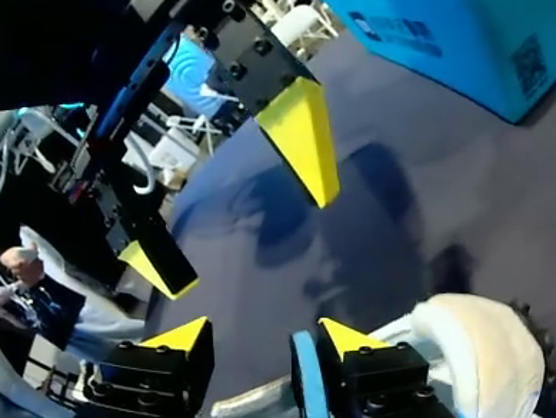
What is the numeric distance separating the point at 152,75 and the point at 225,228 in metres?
0.392

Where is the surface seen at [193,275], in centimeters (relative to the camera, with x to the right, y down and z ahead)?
(-4.4, 3.5, 15.0)

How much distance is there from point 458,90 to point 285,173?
27.2cm

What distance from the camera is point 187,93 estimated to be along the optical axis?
2.875m

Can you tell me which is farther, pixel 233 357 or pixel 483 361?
pixel 233 357

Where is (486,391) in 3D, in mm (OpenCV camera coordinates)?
(54, 46, 53)

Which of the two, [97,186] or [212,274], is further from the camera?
[212,274]

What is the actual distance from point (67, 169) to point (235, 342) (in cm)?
68.8

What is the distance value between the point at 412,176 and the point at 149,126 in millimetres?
4470

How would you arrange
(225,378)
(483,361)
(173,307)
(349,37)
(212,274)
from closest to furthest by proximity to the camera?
(483,361), (225,378), (212,274), (173,307), (349,37)

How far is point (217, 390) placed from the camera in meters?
0.285

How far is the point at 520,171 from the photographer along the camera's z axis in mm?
174

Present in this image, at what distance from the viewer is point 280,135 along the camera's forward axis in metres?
0.092

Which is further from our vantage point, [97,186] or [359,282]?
[359,282]

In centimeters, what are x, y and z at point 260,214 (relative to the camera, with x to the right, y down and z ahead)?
(-2.5, 0.7, 43.9)

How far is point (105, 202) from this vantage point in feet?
0.469

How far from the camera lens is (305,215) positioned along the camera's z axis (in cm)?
35.8

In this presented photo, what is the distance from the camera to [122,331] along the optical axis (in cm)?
158.6

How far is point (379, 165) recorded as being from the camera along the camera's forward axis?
1.003 feet

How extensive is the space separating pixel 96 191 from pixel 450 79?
0.326m

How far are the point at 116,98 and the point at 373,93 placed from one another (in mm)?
355

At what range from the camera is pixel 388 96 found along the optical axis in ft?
1.180

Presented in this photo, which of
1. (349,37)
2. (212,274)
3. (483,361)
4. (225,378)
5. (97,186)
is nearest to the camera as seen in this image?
(483,361)
